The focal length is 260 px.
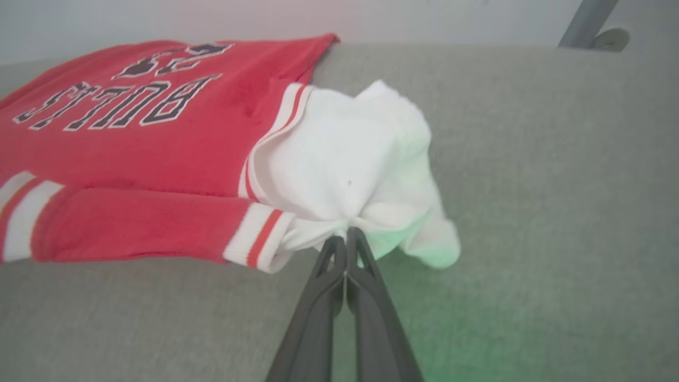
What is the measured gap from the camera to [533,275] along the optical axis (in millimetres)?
139

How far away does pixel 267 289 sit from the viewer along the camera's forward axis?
0.15 meters

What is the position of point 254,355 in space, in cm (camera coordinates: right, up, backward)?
(-4.5, -8.8, -13.6)

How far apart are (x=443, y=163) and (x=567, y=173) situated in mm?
78

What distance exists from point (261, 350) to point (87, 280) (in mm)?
132

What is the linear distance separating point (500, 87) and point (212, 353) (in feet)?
0.89

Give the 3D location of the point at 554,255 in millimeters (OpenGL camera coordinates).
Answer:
(120, -37, -142)

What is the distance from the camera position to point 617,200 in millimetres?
154

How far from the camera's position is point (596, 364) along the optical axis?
0.12 metres

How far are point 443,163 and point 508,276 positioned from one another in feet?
0.26

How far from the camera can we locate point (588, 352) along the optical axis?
4.69 inches

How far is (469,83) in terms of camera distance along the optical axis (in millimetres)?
215

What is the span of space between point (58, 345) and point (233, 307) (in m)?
0.12

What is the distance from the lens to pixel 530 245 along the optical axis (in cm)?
14.7

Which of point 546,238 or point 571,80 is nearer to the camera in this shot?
point 546,238

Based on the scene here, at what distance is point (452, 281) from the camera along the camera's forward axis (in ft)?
0.47

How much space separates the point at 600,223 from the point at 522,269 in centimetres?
5.8

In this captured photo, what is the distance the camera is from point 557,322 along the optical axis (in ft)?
0.42

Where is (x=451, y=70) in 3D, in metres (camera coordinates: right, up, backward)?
(0.097, 0.103, -0.225)

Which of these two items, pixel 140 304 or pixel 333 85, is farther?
pixel 333 85
